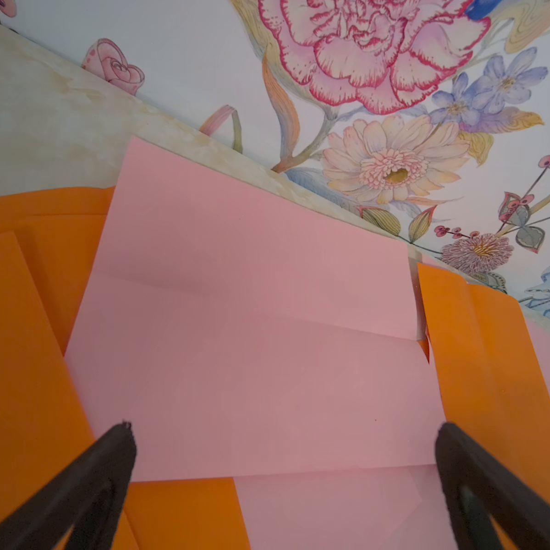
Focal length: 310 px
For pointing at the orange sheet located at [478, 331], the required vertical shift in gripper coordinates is down.
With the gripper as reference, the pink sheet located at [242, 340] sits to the left.
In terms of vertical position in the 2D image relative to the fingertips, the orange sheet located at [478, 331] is further up.
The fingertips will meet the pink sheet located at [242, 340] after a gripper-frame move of 3.1 centimeters left, 5.6 centimeters down and 11.5 centimeters forward.
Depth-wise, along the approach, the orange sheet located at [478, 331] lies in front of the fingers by 22.6 centimeters.
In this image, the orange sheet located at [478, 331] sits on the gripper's right.
